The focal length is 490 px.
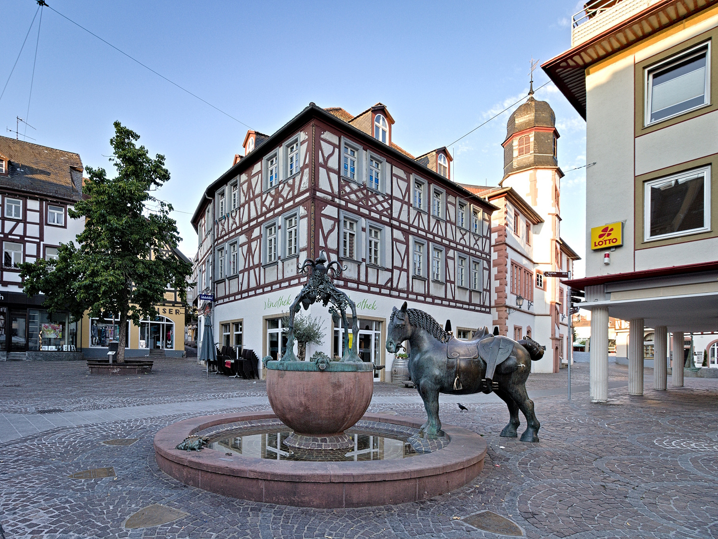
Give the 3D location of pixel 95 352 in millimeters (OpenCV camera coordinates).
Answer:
(-18312, 5780, 34188)

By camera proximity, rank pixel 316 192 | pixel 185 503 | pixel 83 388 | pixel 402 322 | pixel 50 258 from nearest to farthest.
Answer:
pixel 185 503 < pixel 402 322 < pixel 83 388 < pixel 316 192 < pixel 50 258

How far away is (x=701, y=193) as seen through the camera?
1193 centimetres

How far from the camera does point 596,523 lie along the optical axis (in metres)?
4.14

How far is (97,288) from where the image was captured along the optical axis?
809 inches

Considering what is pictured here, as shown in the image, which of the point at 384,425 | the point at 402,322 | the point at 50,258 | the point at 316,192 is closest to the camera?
the point at 402,322

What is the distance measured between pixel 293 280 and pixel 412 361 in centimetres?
1256

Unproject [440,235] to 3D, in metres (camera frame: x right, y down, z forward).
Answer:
(4.04, -1.70, 24.48)

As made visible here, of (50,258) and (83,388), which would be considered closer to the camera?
(83,388)

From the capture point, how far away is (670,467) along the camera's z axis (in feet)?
20.2

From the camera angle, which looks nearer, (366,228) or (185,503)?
(185,503)

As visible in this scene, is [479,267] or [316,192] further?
[479,267]

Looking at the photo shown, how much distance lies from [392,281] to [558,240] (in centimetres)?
2271

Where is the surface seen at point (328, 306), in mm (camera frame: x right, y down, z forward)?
(-1121, 1362, 18250)

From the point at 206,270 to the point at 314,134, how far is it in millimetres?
15653

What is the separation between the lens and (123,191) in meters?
21.5

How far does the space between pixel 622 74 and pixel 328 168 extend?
10.0 m

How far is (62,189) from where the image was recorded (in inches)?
1321

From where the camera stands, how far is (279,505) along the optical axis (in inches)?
171

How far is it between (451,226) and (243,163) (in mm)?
10929

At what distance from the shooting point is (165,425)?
8.53 m

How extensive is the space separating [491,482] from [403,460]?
113 centimetres

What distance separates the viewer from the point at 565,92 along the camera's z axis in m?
16.2
